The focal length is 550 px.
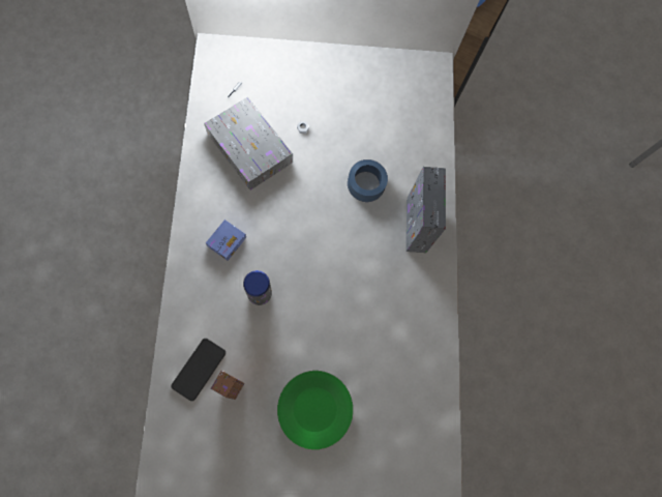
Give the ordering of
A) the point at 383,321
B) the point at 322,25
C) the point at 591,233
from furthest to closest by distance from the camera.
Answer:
the point at 591,233
the point at 322,25
the point at 383,321

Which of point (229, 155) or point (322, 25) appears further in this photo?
point (322, 25)

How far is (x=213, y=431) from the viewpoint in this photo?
1355 mm

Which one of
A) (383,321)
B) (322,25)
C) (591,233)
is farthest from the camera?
(591,233)

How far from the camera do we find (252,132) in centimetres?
153.0

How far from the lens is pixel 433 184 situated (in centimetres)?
134.5

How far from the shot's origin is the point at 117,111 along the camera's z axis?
252.9 centimetres

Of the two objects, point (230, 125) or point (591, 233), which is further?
point (591, 233)

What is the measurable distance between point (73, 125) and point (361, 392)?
1.900 meters

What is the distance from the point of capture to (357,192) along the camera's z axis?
4.944 feet

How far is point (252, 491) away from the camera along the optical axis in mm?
1321

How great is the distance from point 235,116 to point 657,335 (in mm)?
2019

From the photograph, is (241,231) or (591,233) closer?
(241,231)

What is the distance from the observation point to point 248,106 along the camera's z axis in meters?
1.552

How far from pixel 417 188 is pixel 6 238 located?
1.847m

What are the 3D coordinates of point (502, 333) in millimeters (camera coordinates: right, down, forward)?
(729, 363, 2336)

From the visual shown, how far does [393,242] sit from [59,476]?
159.2cm

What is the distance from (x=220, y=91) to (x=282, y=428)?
970 mm

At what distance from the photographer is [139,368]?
2.209 meters

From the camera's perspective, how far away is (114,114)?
252.3 cm

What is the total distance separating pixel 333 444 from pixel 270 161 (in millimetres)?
759

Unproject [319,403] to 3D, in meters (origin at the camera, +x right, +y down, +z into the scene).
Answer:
(-0.030, 0.390, 1.384)

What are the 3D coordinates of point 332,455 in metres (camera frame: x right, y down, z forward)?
(0.004, 0.510, 1.355)
